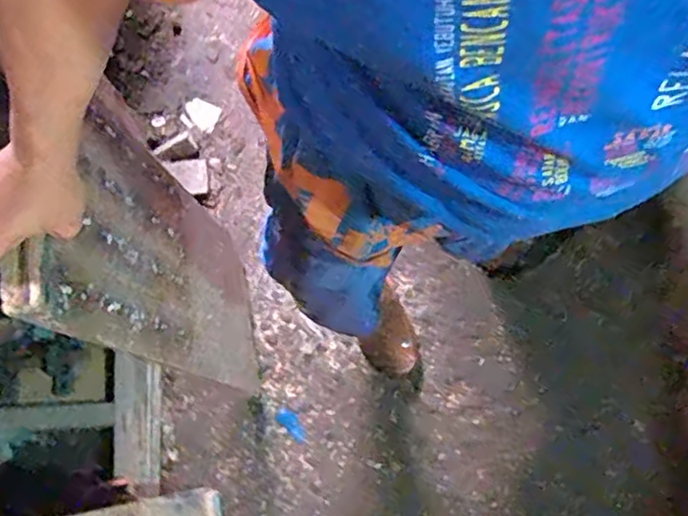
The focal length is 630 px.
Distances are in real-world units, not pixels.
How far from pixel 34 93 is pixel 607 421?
4.173 feet

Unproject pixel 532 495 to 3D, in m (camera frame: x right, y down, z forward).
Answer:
(0.383, 0.485, 1.307)

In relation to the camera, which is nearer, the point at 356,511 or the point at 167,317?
the point at 167,317

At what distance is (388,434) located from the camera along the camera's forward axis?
1.305 metres

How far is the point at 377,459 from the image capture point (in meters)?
1.304

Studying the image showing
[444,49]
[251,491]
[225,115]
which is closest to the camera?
[444,49]

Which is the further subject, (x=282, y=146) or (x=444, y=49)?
(x=282, y=146)

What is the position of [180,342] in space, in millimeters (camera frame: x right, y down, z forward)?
(-238, 123, 900)

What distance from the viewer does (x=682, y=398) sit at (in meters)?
1.343

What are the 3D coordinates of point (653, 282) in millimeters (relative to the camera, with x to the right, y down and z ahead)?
(665, 53, 1389)

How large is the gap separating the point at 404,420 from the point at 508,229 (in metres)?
0.942

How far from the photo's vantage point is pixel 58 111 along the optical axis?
18.96 inches

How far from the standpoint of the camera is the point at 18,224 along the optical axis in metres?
0.526

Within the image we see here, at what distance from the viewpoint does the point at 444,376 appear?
4.411 ft

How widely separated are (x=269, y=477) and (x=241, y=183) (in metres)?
0.644

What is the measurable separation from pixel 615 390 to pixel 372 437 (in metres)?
0.526

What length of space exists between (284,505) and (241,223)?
60.3 centimetres

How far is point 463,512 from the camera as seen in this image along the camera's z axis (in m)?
1.291

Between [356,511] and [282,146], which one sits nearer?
[282,146]

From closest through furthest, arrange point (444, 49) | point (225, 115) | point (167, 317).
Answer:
point (444, 49) < point (167, 317) < point (225, 115)

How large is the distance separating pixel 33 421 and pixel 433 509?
0.858 m

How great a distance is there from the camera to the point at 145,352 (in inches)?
30.81

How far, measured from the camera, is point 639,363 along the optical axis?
1372mm
